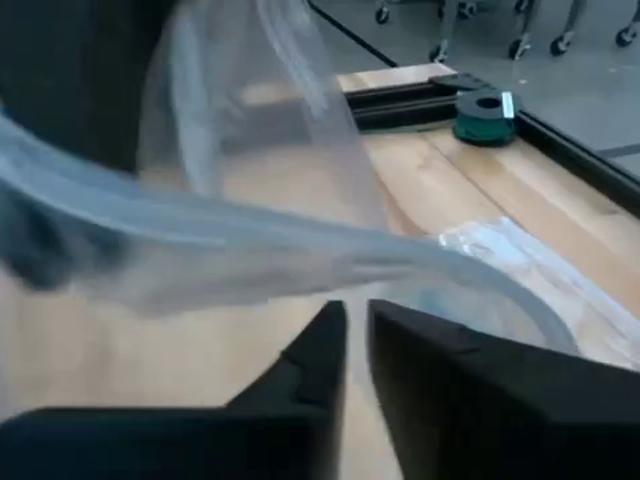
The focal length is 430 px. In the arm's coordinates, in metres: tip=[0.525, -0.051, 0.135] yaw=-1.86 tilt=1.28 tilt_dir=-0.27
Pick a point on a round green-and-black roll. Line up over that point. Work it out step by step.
Round green-and-black roll: pixel (480, 114)
Spot straight below the gripper: below the image
Error right in the image ≈ 0.155 m
Error up in the image ≈ 0.357 m
Image right, in the arm's axes = (cos(yaw), sin(yaw)) = (cos(-1.86), sin(-1.86)) = (-0.285, -0.958)
Image up, in the arm's axes = (-sin(yaw), cos(yaw)) = (0.958, -0.285)
Move = error right × image right + error up × image up = 0.155 × (-0.285, -0.958) + 0.357 × (0.958, -0.285) = (0.298, -0.250) m
Goal = tip + move = (0.525, -0.051) + (0.298, -0.250) = (0.823, -0.301) m
Distance to move = √(0.298² + (-0.250)²) = 0.389 m
Already lined up (within 0.02 m)? 0.389 ≥ 0.02, so no
